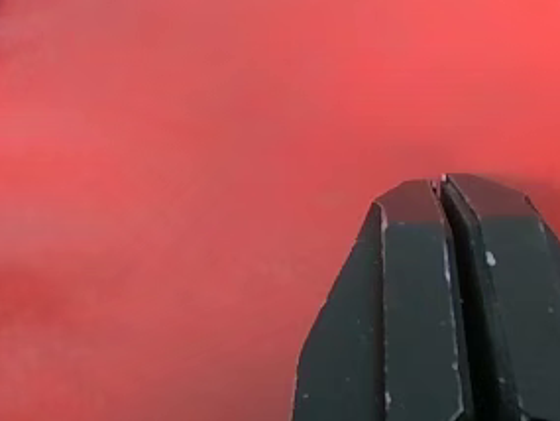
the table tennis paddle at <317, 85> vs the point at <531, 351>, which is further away the table tennis paddle at <317, 85>
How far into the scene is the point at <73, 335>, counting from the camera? ~0.112 metres
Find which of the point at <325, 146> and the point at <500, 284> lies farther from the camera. the point at <325, 146>
